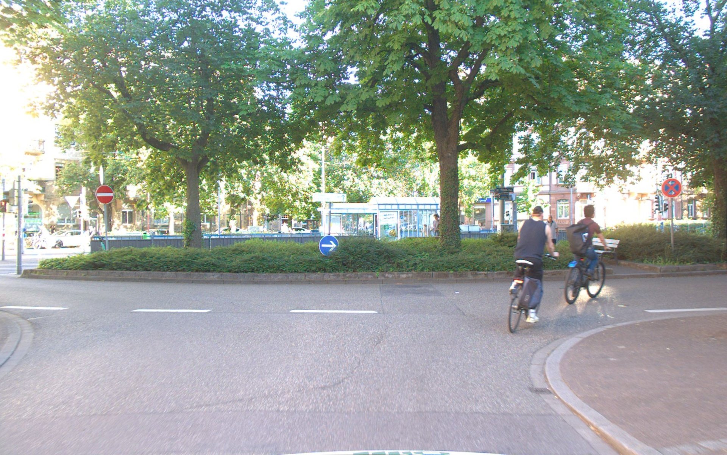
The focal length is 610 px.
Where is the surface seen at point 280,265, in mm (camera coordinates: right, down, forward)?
(-2571, 1148, 17620)

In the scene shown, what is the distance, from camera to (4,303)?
13198 millimetres

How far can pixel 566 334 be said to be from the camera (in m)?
8.51

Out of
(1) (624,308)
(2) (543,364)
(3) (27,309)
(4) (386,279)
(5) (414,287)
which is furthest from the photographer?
(4) (386,279)

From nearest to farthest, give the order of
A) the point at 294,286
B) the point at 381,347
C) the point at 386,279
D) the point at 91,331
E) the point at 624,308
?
the point at 381,347, the point at 91,331, the point at 624,308, the point at 294,286, the point at 386,279

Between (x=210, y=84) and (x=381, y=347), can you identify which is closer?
(x=381, y=347)

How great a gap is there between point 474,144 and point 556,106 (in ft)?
10.5

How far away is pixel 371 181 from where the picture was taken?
53.1m

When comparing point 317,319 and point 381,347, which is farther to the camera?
point 317,319

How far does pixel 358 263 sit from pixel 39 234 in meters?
37.8

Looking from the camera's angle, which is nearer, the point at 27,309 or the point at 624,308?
the point at 624,308

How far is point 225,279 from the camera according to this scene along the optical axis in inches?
693

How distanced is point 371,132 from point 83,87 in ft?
33.8

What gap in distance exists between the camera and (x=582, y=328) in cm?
896

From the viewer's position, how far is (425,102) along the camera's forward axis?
2246 cm

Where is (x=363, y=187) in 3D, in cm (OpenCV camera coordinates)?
(-50, -299, 5322)

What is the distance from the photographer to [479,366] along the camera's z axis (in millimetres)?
6643

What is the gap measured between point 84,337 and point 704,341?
8.41 metres

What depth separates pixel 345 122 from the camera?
22386 mm

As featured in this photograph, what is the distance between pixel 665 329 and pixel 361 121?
56.8 ft

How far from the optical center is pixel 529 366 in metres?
6.78

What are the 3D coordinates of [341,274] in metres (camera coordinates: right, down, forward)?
(-0.78, 1.35, 17.13)

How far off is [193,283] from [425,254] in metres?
6.88
